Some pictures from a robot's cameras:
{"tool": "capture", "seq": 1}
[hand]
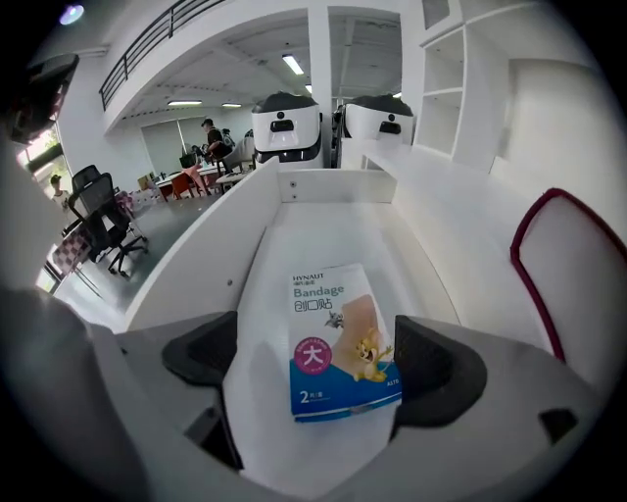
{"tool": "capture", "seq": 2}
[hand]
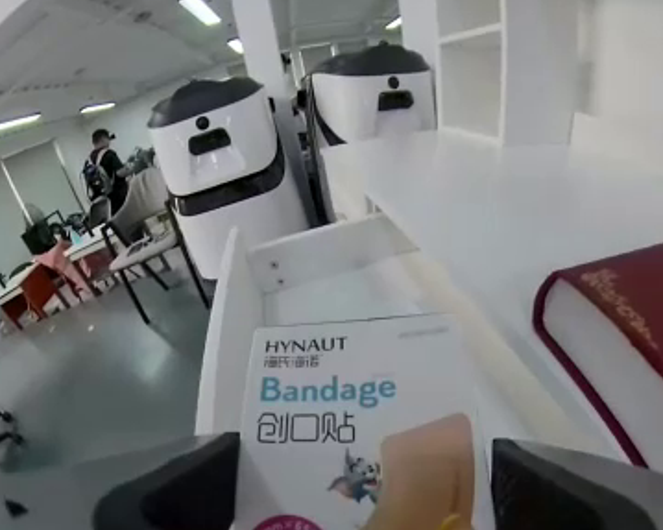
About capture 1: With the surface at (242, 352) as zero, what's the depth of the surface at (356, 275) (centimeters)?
Approximately 4.8 centimeters

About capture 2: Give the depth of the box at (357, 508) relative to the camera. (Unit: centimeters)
Approximately 5.7 centimeters

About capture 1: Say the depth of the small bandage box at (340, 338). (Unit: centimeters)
Approximately 11.4 centimeters

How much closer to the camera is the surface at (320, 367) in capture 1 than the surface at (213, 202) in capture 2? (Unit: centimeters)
109.1 centimeters

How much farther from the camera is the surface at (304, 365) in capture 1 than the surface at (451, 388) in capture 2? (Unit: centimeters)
2.3 centimeters

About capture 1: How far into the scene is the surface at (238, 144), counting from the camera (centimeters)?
Approximately 144.9 centimeters

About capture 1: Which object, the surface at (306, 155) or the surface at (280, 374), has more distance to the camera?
The surface at (306, 155)

